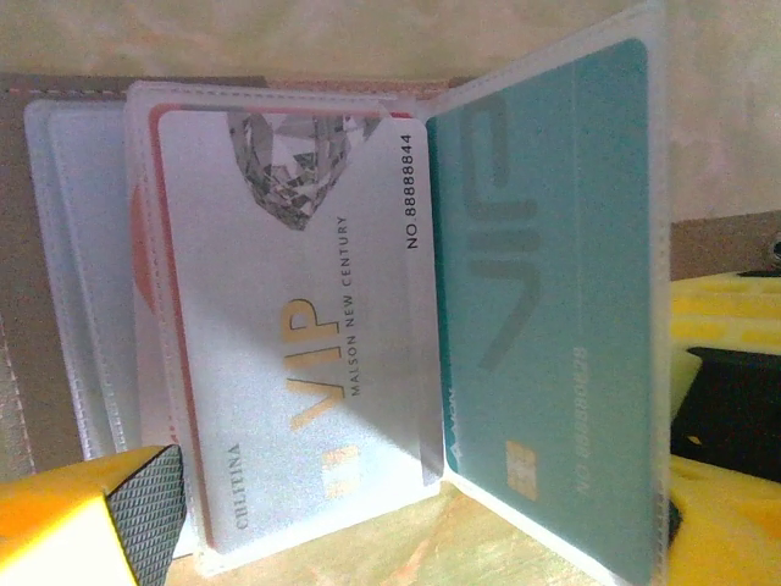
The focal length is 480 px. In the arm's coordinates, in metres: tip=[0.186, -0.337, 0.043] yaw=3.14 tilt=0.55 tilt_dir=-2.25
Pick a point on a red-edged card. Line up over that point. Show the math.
Red-edged card: pixel (256, 330)
Going straight down, the gripper lands at: (378, 423)
Offset right in the image ≈ -0.025 m
Offset up in the image ≈ 0.022 m
Image right, in the arm's axes = (cos(yaw), sin(yaw)) = (cos(3.14), sin(3.14)) = (-1.000, 0.002)
Image up, in the arm's axes = (-sin(yaw), cos(yaw)) = (-0.002, -1.000)
Move = offset right × image right + offset up × image up = -0.025 × (-1.000, 0.002) + 0.022 × (-0.002, -1.000) = (0.025, -0.022) m
Goal = tip + move = (0.186, -0.337) + (0.025, -0.022) = (0.211, -0.359) m
Length of the move = √(0.025² + (-0.022)²) = 0.033 m
Lined up to begin with (within 0.02 m)? 0.033 ≥ 0.02, so no
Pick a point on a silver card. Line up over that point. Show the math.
Silver card: pixel (293, 342)
Going straight down, the gripper lands at: (378, 423)
Offset right in the image ≈ -0.018 m
Offset up in the image ≈ 0.020 m
Image right, in the arm's axes = (cos(yaw), sin(yaw)) = (cos(3.14), sin(3.14)) = (-1.000, 0.002)
Image up, in the arm's axes = (-sin(yaw), cos(yaw)) = (-0.002, -1.000)
Move = offset right × image right + offset up × image up = -0.018 × (-1.000, 0.002) + 0.020 × (-0.002, -1.000) = (0.018, -0.020) m
Goal = tip + move = (0.186, -0.337) + (0.018, -0.020) = (0.204, -0.357) m
Length of the move = √(0.018² + (-0.020)²) = 0.027 m
Lined up to begin with (within 0.02 m)? 0.027 ≥ 0.02, so no
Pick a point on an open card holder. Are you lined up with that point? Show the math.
Open card holder: pixel (15, 368)
Going straight down, the gripper lands at: (378, 423)
Offset right in the image ≈ -0.072 m
Offset up in the image ≈ 0.013 m
Image right, in the arm's axes = (cos(yaw), sin(yaw)) = (cos(3.14), sin(3.14)) = (-1.000, 0.002)
Image up, in the arm's axes = (-sin(yaw), cos(yaw)) = (-0.002, -1.000)
Move = offset right × image right + offset up × image up = -0.072 × (-1.000, 0.002) + 0.013 × (-0.002, -1.000) = (0.072, -0.013) m
Goal = tip + move = (0.186, -0.337) + (0.072, -0.013) = (0.258, -0.350) m
Length of the move = √(0.072² + (-0.013)²) = 0.073 m
Lined up (within 0.02 m)? 0.073 ≥ 0.02, so no
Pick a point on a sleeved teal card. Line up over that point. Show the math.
Sleeved teal card: pixel (549, 305)
Going straight down, the gripper lands at: (378, 423)
Offset right in the image ≈ 0.021 m
Offset up in the image ≈ 0.029 m
Image right, in the arm's axes = (cos(yaw), sin(yaw)) = (cos(3.14), sin(3.14)) = (-1.000, 0.002)
Image up, in the arm's axes = (-sin(yaw), cos(yaw)) = (-0.002, -1.000)
Move = offset right × image right + offset up × image up = 0.021 × (-1.000, 0.002) + 0.029 × (-0.002, -1.000) = (-0.021, -0.029) m
Goal = tip + move = (0.186, -0.337) + (-0.021, -0.029) = (0.165, -0.366) m
Length of the move = √((-0.021)² + (-0.029)²) = 0.036 m
Lined up to begin with (within 0.02 m)? 0.036 ≥ 0.02, so no
